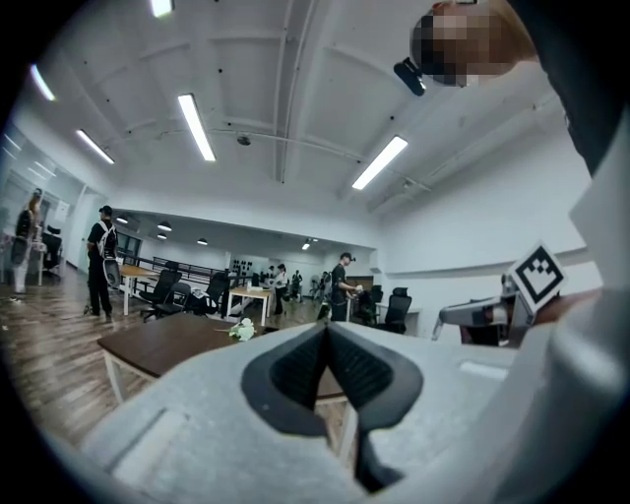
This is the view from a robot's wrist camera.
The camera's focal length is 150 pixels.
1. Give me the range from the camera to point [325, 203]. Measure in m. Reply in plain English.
3.45m from the camera.
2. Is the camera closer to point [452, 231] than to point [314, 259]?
Yes
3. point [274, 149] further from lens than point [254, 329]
Yes
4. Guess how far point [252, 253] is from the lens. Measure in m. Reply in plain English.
Roughly 4.49m.
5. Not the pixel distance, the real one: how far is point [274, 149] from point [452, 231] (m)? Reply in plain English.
I get 3.33m.
